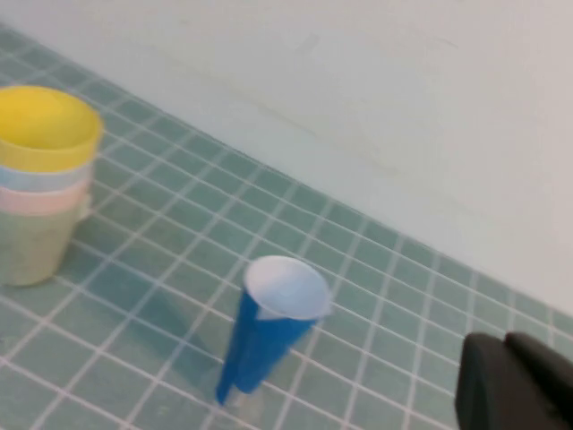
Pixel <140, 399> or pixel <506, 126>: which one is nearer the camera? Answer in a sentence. Pretty sure it's pixel <140, 399>.
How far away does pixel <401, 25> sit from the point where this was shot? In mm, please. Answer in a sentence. It's about 496 millimetres away.
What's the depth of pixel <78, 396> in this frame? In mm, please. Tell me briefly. Looks like 351 millimetres.
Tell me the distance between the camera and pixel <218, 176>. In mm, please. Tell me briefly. Depth: 574 millimetres.
